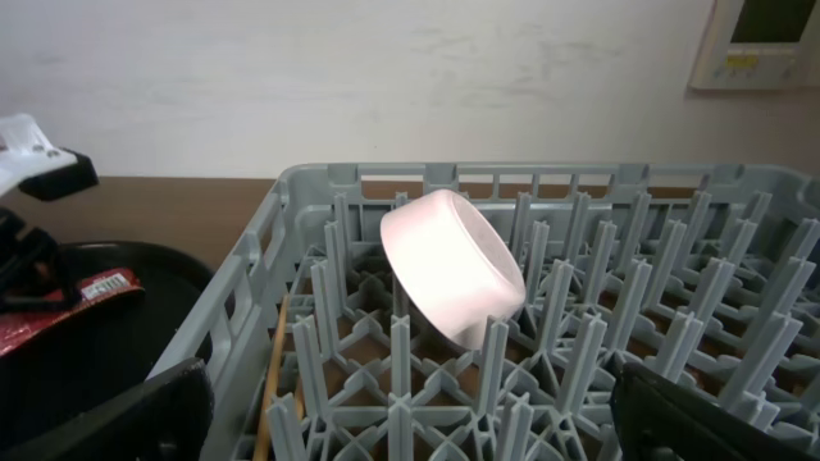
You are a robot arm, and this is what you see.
the red packet seen at (115, 282) horizontal offset from tool tip: left: 28 centimetres
TCP approach offset of the red packet seen at (115, 282): 26 centimetres
